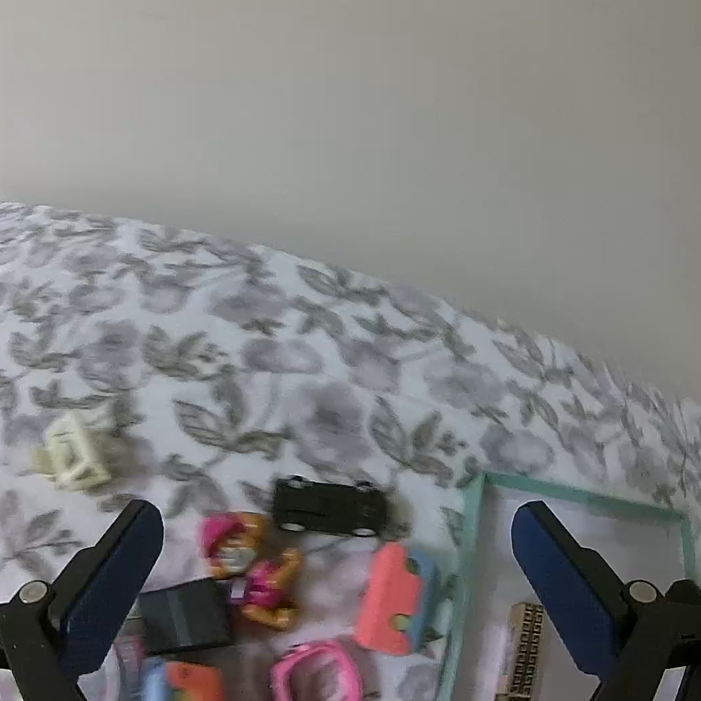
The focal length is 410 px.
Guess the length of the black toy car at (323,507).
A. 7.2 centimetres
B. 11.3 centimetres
A
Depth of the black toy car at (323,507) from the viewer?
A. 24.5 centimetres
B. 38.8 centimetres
A
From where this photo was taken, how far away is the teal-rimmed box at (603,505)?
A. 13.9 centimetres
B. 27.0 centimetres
B
